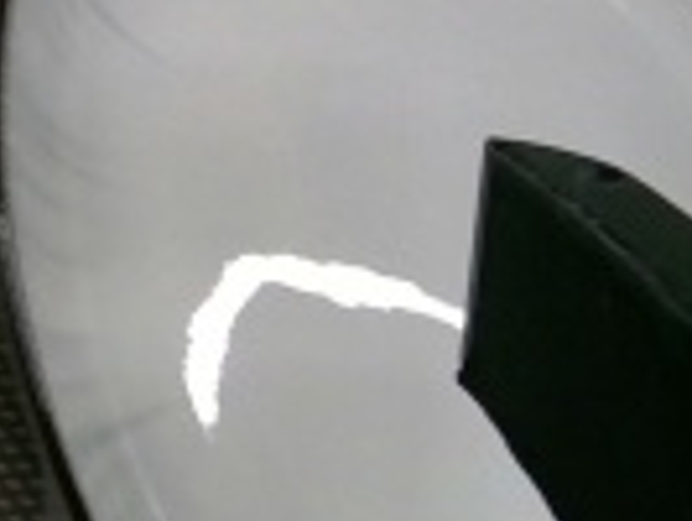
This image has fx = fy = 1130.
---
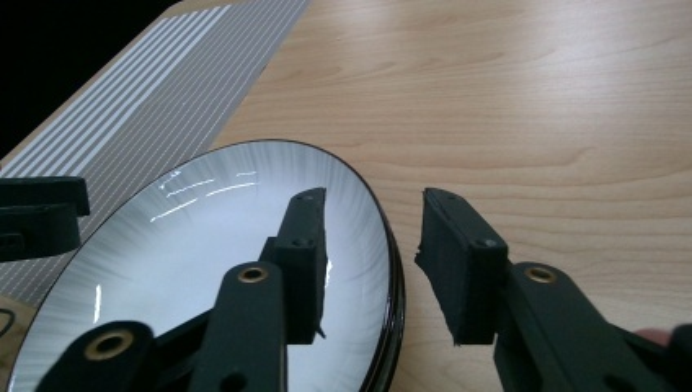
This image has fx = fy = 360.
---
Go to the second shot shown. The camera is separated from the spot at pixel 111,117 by 40.7 centimetres.
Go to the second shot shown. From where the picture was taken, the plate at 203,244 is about 20.6 centimetres away.
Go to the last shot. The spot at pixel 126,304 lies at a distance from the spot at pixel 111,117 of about 30.2 centimetres.
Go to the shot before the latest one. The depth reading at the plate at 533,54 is 18.5 centimetres.
